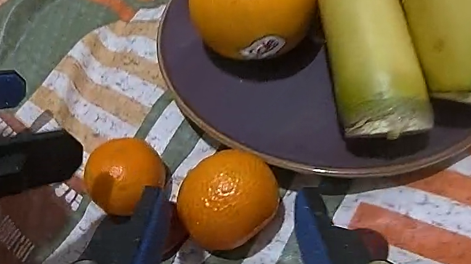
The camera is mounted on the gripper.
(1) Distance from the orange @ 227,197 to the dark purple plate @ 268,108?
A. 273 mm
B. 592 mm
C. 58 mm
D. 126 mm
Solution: C
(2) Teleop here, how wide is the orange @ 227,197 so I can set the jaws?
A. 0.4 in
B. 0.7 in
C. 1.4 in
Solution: C
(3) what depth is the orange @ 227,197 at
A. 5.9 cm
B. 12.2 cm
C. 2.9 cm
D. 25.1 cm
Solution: B
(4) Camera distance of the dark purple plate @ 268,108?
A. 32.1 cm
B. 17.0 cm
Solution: B
